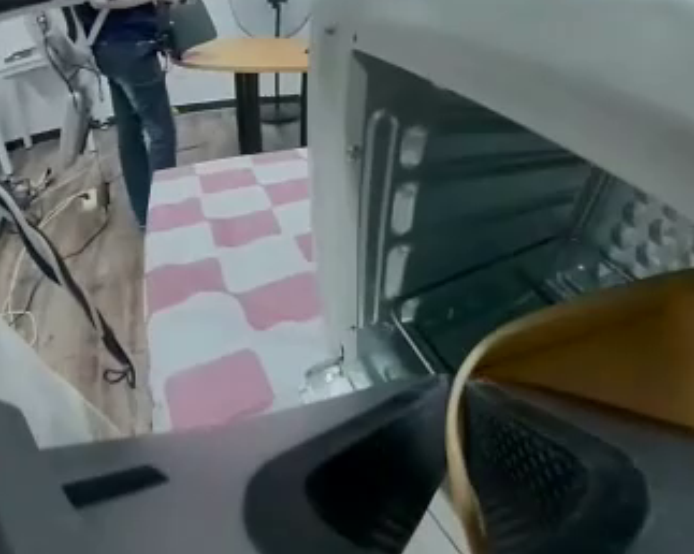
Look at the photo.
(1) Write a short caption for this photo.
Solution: A gripper holds a curved brownish item in front of an open oven on a covered table, with a person standing in the background.
(2) Could you estimate how far the microwave seen at (484,194) is from the camera? Measure in centimeters. Leave out the unit.
Solution: 17.5
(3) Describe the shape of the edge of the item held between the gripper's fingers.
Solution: Curved, like an arc
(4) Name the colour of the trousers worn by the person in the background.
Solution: The person's trousers are blue.
